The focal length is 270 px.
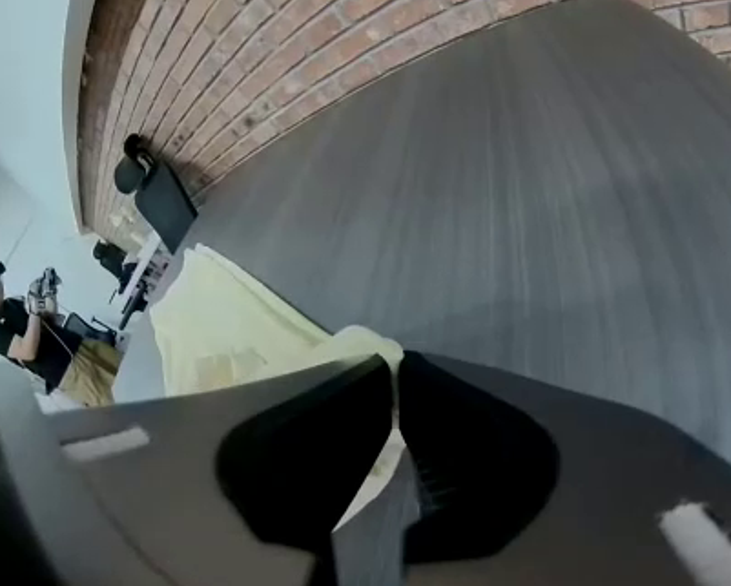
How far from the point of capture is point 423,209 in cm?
22.9

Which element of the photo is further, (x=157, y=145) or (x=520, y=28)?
(x=157, y=145)

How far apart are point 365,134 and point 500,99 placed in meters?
0.21

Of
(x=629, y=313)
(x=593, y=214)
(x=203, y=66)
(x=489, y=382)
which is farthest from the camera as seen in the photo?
(x=203, y=66)

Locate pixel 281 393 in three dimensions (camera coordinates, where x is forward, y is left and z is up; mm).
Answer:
(82, 25, -30)

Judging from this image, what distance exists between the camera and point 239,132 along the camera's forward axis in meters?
0.71

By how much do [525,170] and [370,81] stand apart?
0.48 meters

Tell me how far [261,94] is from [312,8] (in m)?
0.28

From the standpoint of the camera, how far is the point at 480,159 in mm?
209

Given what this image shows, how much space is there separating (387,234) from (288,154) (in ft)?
1.42

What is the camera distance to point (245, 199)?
1.901 feet

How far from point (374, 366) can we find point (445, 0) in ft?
1.81

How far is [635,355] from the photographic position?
0.331 ft

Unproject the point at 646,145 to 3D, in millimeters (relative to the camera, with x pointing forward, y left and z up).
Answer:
(114, -196, 90)

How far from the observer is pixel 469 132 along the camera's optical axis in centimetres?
23.1

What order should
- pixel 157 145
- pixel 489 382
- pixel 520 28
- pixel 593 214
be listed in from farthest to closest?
pixel 157 145, pixel 520 28, pixel 593 214, pixel 489 382

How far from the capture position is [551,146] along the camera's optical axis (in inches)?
6.55

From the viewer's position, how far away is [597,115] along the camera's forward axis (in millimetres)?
145

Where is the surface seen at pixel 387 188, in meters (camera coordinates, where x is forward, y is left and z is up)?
(0.274, -0.022, 0.109)

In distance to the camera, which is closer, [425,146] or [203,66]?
[425,146]

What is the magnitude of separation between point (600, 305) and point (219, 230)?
0.67 meters

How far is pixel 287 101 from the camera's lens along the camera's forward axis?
0.57 meters

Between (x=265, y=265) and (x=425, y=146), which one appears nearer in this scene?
(x=425, y=146)
